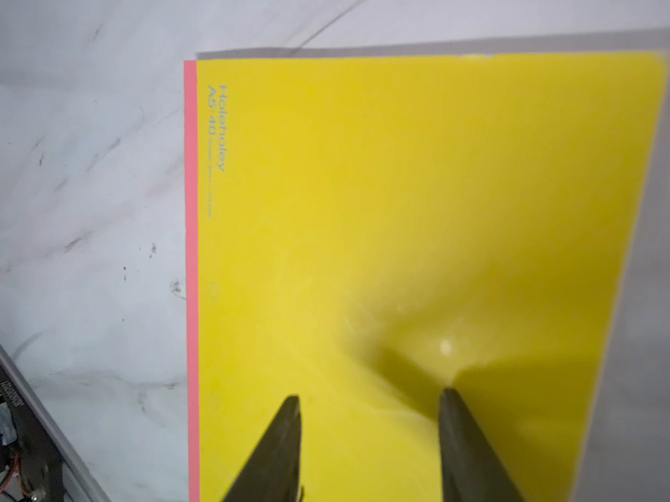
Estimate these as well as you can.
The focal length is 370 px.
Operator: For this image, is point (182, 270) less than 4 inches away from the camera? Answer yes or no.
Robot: No
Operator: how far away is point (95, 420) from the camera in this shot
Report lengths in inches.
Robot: 10.8
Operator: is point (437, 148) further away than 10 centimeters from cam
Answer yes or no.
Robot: No
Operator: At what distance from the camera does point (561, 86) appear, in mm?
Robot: 68
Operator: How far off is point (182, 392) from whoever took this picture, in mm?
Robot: 195
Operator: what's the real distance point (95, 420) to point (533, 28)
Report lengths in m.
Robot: 0.322
